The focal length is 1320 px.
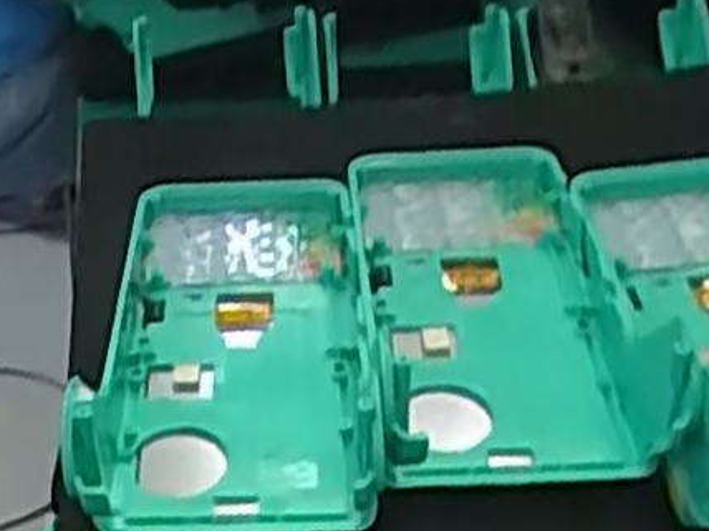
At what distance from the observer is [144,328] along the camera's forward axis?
42.2cm

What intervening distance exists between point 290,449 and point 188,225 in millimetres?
117

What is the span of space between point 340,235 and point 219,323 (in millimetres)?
53

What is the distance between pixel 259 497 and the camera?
367 mm

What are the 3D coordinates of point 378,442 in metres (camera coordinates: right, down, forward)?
(0.006, 0.042, 0.316)

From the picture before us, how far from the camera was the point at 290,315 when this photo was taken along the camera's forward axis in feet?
1.411

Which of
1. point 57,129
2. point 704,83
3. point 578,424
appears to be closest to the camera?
point 578,424

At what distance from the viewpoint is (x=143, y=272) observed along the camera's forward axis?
437mm

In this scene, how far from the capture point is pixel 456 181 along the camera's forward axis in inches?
19.04

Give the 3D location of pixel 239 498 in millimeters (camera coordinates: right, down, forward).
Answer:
(-32, 65, 366)

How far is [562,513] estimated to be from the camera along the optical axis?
1.186 ft

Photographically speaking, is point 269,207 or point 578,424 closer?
point 578,424

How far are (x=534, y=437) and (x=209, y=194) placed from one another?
0.508ft

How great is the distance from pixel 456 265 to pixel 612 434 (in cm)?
9.1

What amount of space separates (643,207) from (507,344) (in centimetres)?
8.7

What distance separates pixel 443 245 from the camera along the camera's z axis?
1.499ft

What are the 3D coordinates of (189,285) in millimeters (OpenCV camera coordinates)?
(-55, 7, 440)

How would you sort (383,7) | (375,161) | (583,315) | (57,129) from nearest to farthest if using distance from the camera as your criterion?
(583,315)
(375,161)
(383,7)
(57,129)

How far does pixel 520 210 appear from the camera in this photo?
0.470 metres

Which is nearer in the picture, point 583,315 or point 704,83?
point 583,315

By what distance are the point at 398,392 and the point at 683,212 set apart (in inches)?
6.93

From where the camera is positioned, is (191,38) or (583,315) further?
(191,38)

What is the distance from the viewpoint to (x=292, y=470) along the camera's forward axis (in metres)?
0.372
